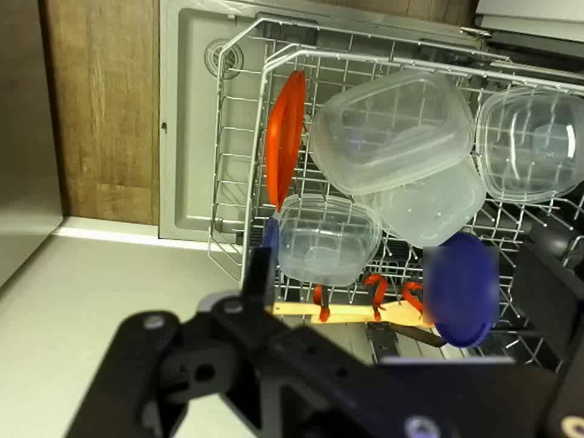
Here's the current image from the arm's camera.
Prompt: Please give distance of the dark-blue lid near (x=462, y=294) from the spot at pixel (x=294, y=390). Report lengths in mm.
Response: 675 mm.

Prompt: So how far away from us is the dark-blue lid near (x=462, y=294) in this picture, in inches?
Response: 27.6 in.

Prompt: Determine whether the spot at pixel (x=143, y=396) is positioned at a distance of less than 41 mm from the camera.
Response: Nope.

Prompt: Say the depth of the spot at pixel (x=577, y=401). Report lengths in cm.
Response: 7.2 cm.

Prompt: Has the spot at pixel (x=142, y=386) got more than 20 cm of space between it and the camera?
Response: Nope.

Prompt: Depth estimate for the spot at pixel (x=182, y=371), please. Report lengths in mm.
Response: 113 mm.

